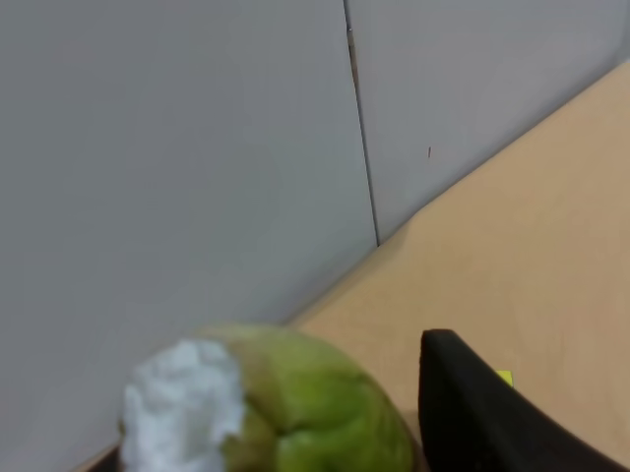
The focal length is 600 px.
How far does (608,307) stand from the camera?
1.533 feet

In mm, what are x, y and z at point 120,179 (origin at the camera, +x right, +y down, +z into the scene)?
(-112, -33, 343)

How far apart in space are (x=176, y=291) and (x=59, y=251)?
0.097 meters

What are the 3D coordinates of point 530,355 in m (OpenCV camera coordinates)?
(0.158, 0.088, 0.450)

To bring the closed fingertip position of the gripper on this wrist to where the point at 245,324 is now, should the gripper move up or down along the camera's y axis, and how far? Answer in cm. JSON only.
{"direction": "down", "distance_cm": 4.2}

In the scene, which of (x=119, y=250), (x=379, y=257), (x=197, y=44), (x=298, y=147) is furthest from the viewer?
(x=379, y=257)

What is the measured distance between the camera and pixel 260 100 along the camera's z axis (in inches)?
14.86

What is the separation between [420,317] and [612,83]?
0.376 meters

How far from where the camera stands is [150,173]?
35.3cm

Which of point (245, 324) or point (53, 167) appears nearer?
point (53, 167)

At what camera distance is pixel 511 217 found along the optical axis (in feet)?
1.802

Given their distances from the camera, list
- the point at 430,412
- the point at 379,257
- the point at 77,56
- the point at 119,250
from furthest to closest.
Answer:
the point at 379,257 > the point at 119,250 > the point at 77,56 > the point at 430,412

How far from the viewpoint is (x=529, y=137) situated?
62.3 cm

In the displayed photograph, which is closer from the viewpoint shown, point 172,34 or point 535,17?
point 172,34

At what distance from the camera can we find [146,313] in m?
0.414

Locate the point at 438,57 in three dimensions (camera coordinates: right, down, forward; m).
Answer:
(0.094, -0.141, 0.472)

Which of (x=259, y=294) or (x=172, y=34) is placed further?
(x=259, y=294)

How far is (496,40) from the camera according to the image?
51.0 centimetres

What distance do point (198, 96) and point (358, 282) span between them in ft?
0.791

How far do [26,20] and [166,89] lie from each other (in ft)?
0.262

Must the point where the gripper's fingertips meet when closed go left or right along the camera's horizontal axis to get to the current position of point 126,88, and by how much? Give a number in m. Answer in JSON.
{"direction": "left", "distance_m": 0.104}

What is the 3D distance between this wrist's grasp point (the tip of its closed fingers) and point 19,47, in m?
0.235

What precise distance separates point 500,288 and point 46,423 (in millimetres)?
355

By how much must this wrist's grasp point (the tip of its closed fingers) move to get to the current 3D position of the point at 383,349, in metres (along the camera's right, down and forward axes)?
(0.048, 0.061, 0.355)

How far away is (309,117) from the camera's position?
41.4cm

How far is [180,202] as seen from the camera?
1.244ft

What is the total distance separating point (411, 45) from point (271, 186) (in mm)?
148
